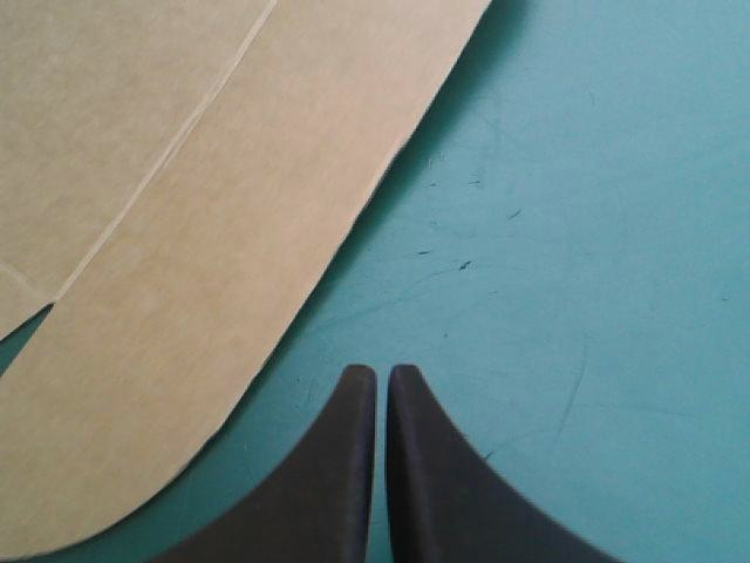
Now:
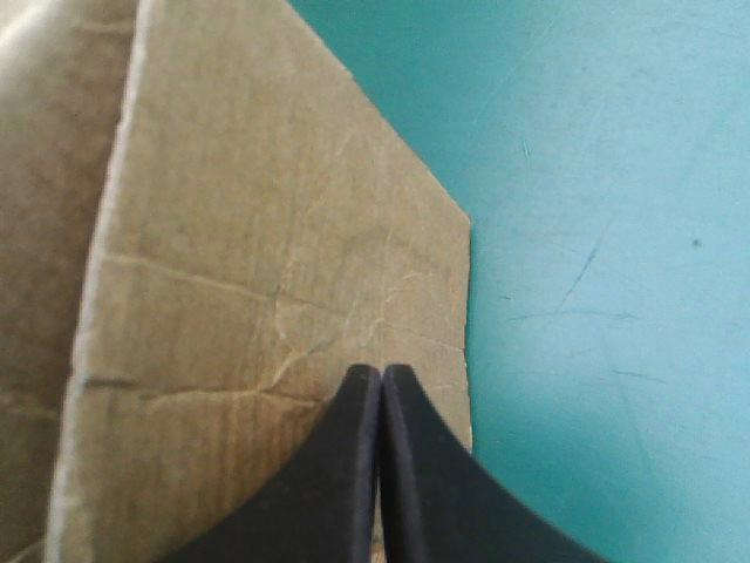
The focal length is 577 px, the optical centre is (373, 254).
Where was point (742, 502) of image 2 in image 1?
[554, 81]
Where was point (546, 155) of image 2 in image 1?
out of view
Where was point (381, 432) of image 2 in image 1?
on the gripper
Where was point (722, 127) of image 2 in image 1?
out of view
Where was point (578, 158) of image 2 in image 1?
out of view
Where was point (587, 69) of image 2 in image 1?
out of view
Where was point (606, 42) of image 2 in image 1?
out of view
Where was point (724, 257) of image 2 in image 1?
out of view
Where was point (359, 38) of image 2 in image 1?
out of view
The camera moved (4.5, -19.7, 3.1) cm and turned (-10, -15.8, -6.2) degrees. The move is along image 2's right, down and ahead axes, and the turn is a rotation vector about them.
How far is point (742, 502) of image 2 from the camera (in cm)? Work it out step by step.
Match in image 1: (554, 81)
Lens distortion: small
Without the rotation = (554, 81) rotated by (10, 15.8, 6.2) degrees = (804, -38)
Disparity in y = -38 - 502 = -540 px
Pixels from centre = -38 - 254 = -292 px
Depth = (focal length * move down - pixels from centre * move ahead) / disparity = (577 * (-19.7) - (-292) * 3.1) / (-540) = (-11366.9 - (-905.2)) / (-540) = -10461.7 / (-540) = 19.4 cm
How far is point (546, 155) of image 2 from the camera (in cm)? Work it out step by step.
Match in image 1: out of view, so can't triangulate
Estimated depth: about 24.7 cm
